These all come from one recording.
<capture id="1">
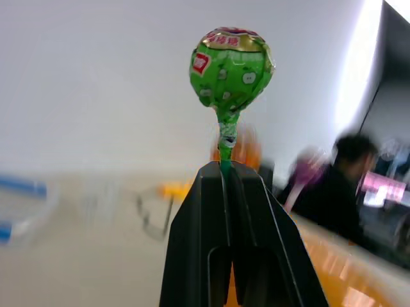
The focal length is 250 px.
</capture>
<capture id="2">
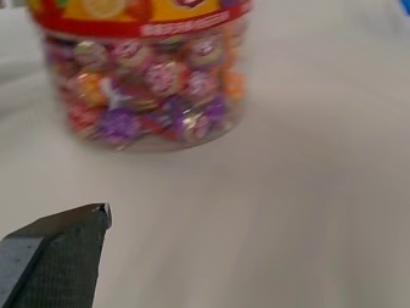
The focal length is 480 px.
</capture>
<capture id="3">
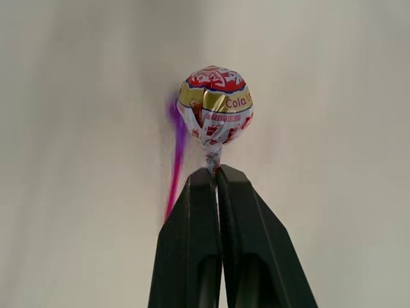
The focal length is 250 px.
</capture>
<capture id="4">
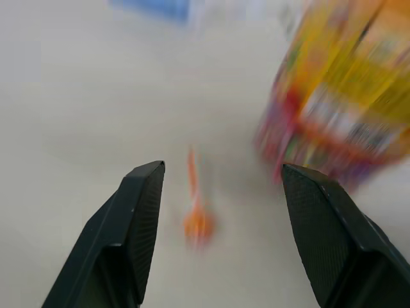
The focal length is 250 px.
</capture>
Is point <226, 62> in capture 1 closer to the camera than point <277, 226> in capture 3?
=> no
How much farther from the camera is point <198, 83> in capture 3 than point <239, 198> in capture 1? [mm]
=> 21 mm
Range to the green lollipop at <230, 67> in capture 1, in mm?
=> about 91 mm
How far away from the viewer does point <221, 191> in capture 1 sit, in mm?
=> about 71 mm
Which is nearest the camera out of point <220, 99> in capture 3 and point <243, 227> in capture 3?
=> point <243, 227> in capture 3
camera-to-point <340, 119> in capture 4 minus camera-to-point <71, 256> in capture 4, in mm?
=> about 91 mm
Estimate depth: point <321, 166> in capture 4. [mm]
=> about 180 mm
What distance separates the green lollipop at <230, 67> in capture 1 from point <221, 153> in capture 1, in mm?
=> about 34 mm
